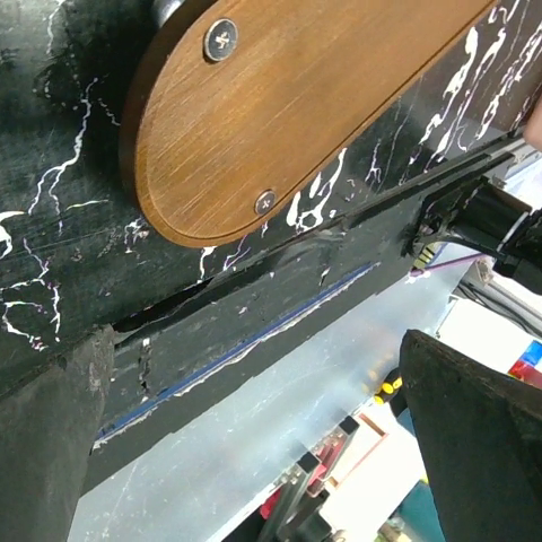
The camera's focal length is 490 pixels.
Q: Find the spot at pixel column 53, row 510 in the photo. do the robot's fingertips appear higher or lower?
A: Higher
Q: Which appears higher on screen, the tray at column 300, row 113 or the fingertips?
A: The tray at column 300, row 113
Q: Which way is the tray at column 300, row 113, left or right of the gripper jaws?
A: Right
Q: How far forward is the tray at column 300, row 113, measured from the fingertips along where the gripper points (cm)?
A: About 8.7 cm
